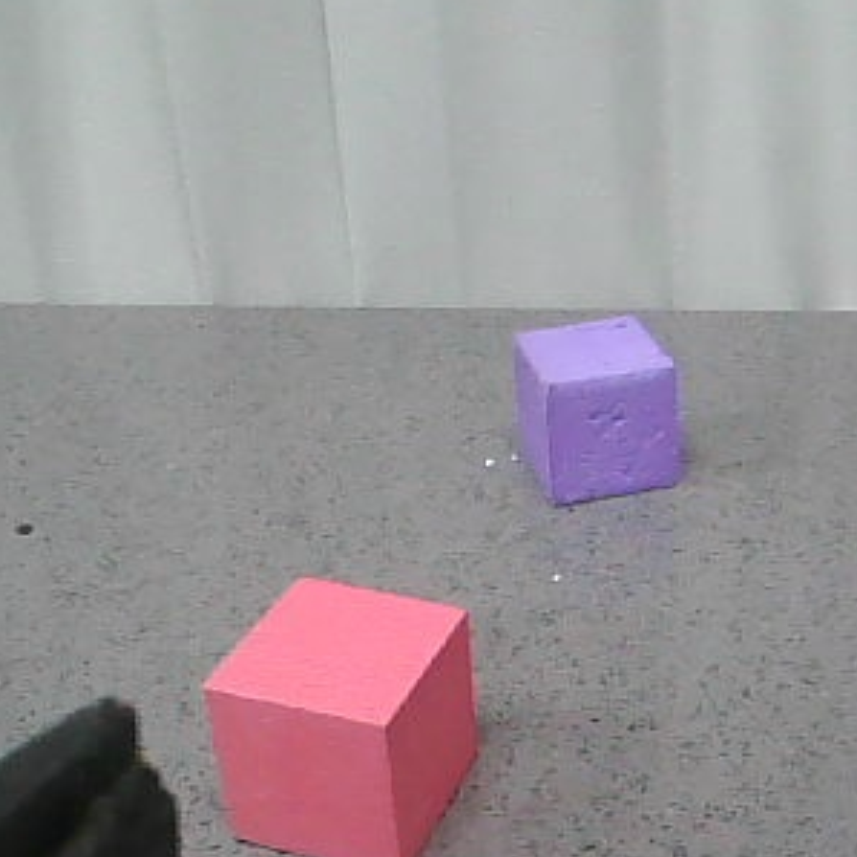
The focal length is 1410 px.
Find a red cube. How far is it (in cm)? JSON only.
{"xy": [343, 700], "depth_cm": 40.6}
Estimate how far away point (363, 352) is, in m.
0.761
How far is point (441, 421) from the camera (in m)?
0.690
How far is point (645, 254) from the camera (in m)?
0.792
